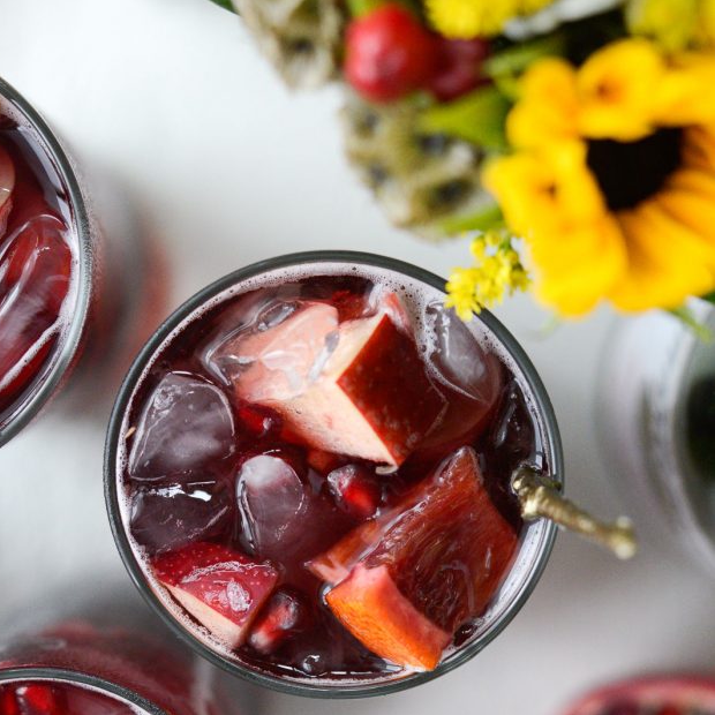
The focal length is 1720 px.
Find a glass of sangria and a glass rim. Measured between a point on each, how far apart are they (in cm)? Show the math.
Glass of sangria: at (330, 474), depth: about 32.2 cm
Glass rim: at (227, 660), depth: about 31.5 cm
Offset across the image: about 3.9 cm
Depth offset = 32.2 - 31.5 = 0.7 cm
Straight-line distance = sqrt(offset across the image^2 + depth offset^2) = sqrt(3.9^2 + 0.7^2) = 4.0 cm
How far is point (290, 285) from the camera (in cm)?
31.8
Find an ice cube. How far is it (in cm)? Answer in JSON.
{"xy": [5, 322], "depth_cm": 32.6}
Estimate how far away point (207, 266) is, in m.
0.358
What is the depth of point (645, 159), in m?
0.243
